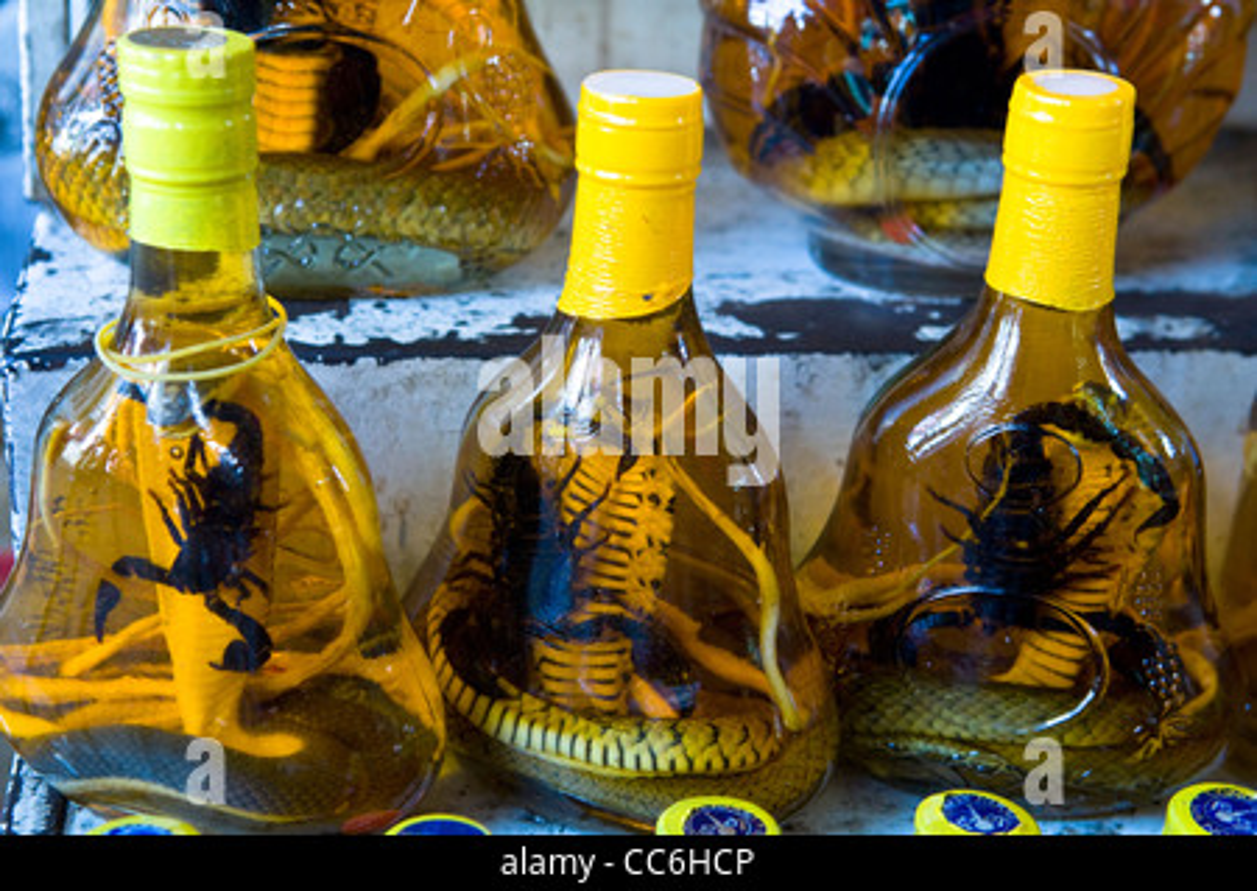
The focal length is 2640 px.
- Measure the width of the bottle cap seal at (1071, 127) from the image.
- Best guess: 32 mm.
- From this photo, how wide is the yellow bottle cap at (635, 194)?
- roughly 28 mm
- open gripper how much for the glass bottle at (624, 520)?
- I'd say 91 mm.
- Could you tell me how long the glass bottle at (624, 520) is in the real world?
- I'd guess 202 mm.
- Report the longest visible dimension of the yellow bottle cap at (635, 194).
- 62 mm, roughly.
